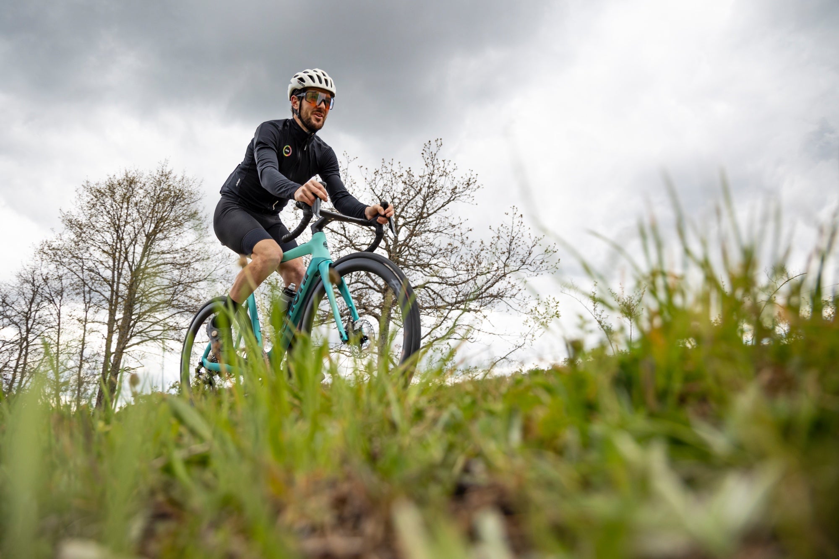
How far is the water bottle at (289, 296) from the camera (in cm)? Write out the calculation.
Endpoints: (292, 283), (283, 312)
True span ≈ 29.1 cm
Span in pixels = √((292 − 283)² + (312 − 283)²) = 30 px
Focal length ≈ 500 px
Distance from the camera = focal length × true span ÷ span in pixels = 500 × 29.1 ÷ 30 = 485.0 cm
